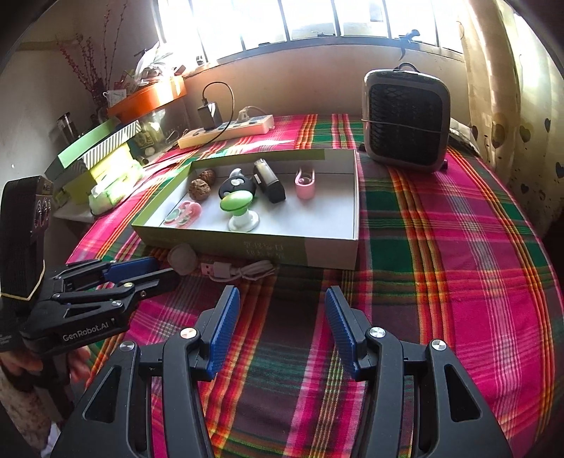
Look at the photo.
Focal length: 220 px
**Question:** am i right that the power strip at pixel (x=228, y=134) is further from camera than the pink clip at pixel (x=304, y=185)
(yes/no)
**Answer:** Yes.

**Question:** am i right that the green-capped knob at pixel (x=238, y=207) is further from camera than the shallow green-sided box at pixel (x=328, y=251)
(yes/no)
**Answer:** Yes.

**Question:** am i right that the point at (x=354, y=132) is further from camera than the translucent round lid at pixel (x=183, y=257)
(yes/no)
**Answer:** Yes.

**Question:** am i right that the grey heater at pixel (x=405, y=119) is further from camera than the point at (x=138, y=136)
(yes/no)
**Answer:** No.

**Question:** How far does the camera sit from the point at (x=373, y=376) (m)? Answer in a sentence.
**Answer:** Along the camera's viewing axis, the point at (x=373, y=376) is 0.061 meters out.

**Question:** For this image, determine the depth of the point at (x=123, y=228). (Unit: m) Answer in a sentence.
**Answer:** The depth of the point at (x=123, y=228) is 0.285 meters.

